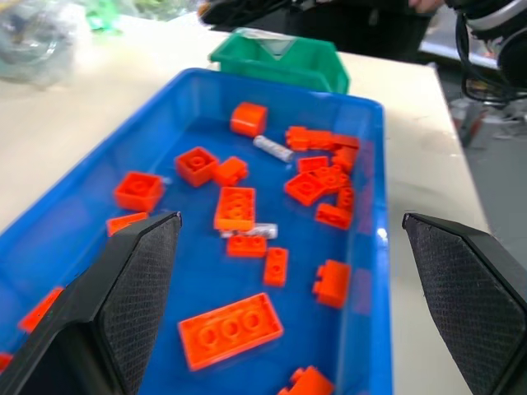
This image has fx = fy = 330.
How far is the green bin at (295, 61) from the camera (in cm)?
44.7
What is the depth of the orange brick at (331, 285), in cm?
24.8
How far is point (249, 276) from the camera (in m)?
0.249
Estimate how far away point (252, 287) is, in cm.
24.2
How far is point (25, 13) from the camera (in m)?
0.458
